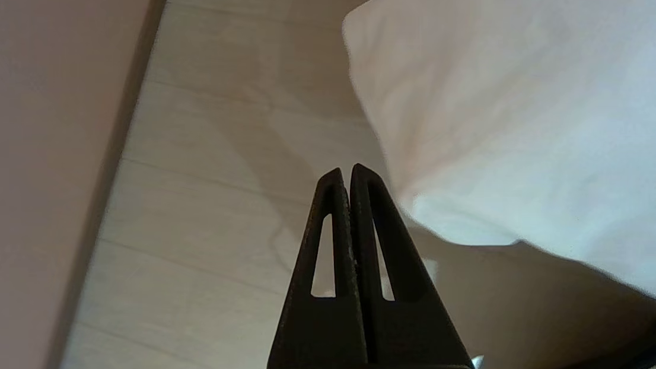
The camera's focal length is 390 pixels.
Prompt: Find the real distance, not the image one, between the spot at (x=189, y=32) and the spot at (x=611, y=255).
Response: I get 0.898 m.

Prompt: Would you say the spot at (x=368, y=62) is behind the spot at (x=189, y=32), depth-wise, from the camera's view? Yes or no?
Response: no

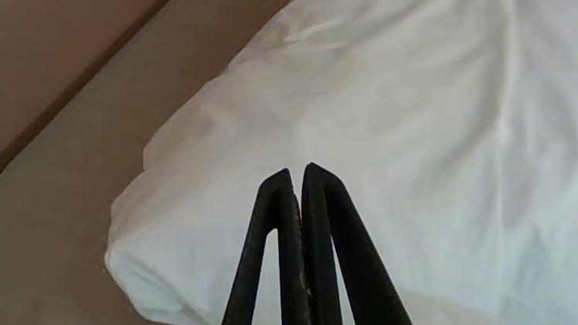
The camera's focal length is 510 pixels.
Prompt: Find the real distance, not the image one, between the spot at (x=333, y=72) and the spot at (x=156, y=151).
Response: I get 0.284 m.

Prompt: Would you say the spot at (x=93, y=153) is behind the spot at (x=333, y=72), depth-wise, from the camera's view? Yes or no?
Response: yes

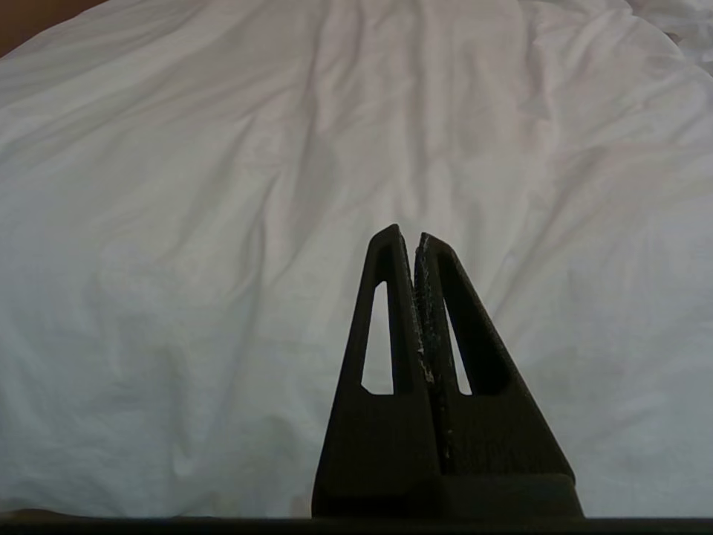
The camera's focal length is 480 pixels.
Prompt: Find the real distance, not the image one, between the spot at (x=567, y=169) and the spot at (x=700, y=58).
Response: I get 0.459 m.

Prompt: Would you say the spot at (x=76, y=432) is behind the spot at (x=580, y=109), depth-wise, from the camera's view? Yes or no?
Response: no

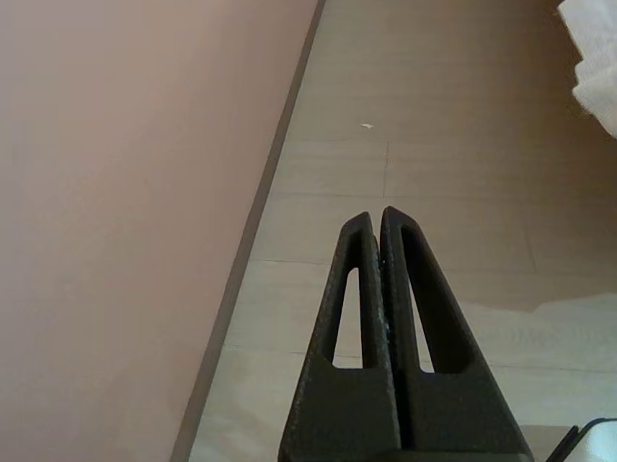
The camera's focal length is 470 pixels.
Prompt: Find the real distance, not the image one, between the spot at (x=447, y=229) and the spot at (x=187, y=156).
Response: I get 0.537 m.

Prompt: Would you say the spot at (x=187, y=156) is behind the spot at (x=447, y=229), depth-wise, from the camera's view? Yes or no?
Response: no

